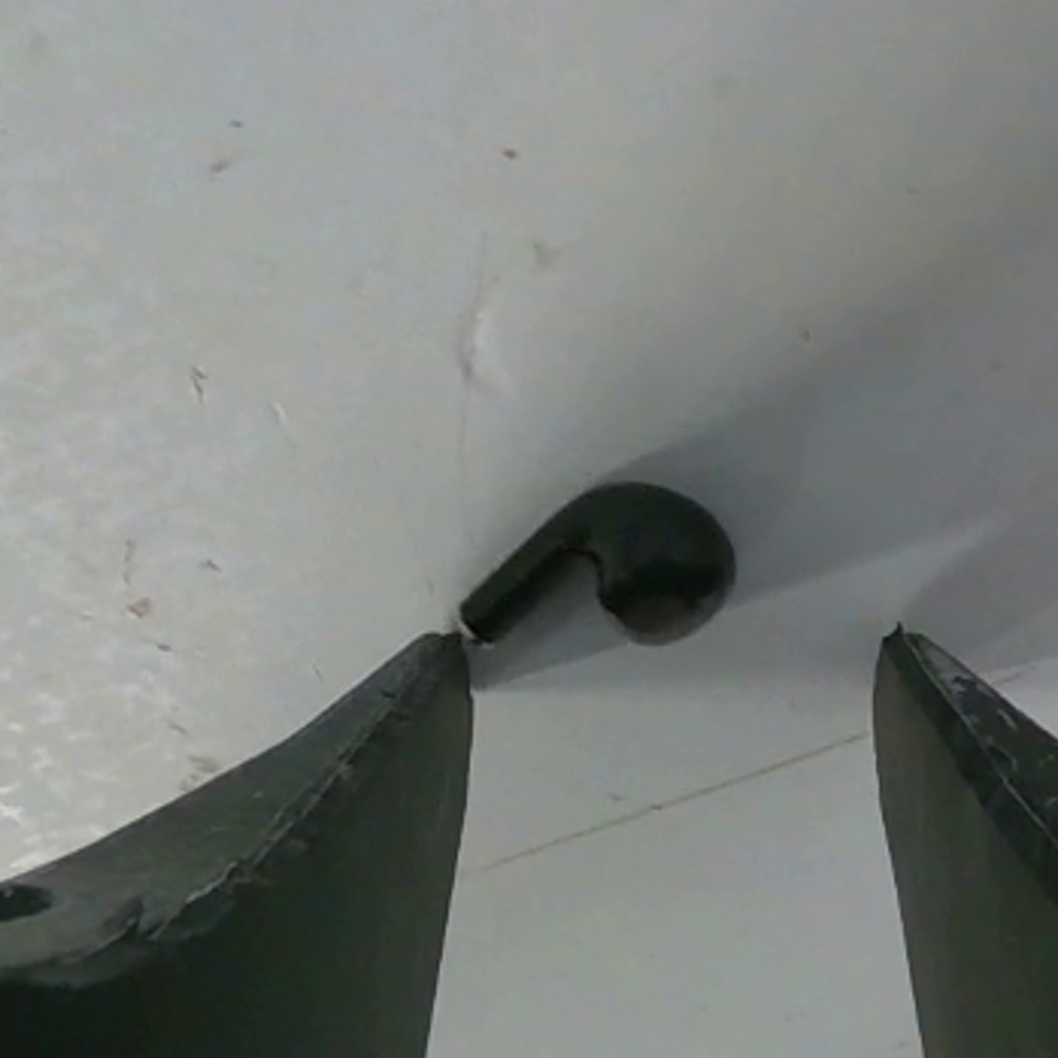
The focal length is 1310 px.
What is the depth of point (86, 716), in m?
0.158
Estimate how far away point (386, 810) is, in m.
0.104
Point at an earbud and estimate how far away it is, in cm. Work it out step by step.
Position in the image: (632, 529)
Endpoints: (505, 561), (736, 565)
Span in pixels = √((736 − 505)² + (565 − 561)²) = 231 px
Physical span ≈ 2.5 cm
Depth = focal length × physical span ÷ span in pixels = 1310 × 2.5 ÷ 231 = 14.2 cm
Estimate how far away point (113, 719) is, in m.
0.158
